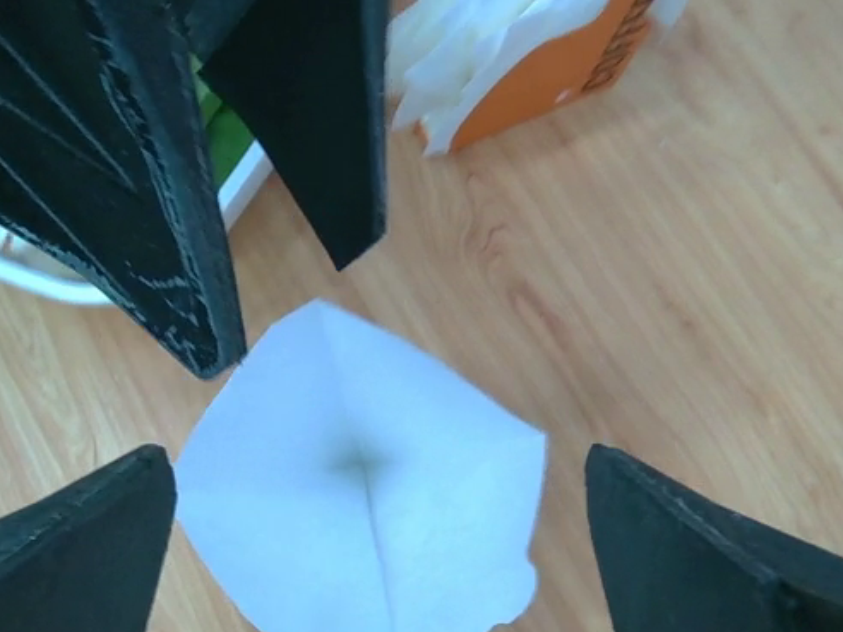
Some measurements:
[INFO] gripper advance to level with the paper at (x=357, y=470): 6.3 cm.
